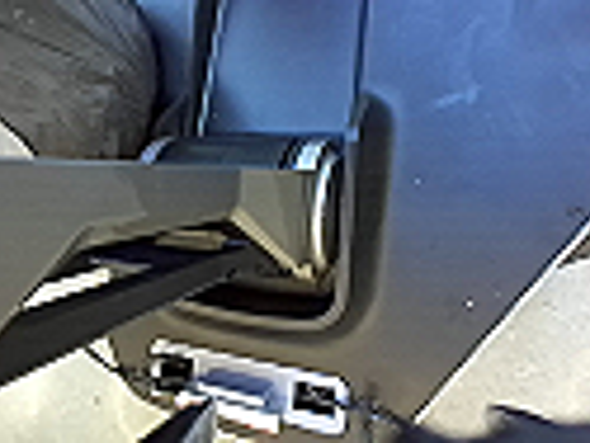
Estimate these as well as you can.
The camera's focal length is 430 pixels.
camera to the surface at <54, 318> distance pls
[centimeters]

roughly 15.3 cm

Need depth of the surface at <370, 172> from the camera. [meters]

roughly 0.339 m

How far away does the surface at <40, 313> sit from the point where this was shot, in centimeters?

roughly 15.6 cm

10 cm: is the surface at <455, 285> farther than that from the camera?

yep

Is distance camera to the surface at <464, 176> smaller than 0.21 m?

nope

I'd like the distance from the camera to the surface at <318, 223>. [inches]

roughly 13.7 in

